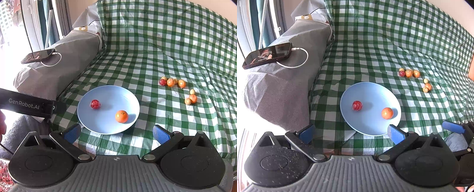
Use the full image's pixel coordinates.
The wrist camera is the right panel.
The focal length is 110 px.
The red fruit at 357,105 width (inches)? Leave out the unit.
1.2
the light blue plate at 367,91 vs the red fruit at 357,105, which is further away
light blue plate
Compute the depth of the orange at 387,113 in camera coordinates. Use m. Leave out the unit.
0.317
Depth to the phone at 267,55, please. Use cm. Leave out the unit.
21.2
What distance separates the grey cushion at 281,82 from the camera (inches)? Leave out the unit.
8.2
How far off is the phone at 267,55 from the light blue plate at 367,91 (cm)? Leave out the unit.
33.9
